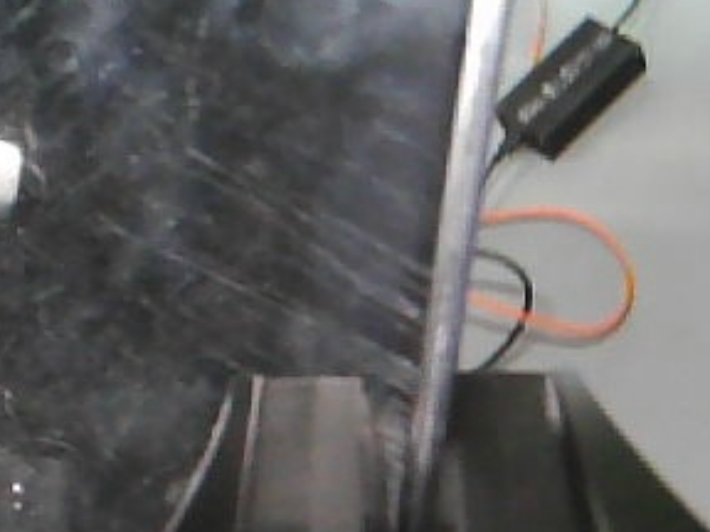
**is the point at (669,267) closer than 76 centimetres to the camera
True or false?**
false

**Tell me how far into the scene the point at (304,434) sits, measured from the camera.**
about 11.5 centimetres

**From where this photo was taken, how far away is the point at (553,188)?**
about 146.6 centimetres

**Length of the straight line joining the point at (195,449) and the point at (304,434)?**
about 7.9 centimetres

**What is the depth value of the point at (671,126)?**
about 140.4 centimetres

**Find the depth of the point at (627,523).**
about 9.6 centimetres

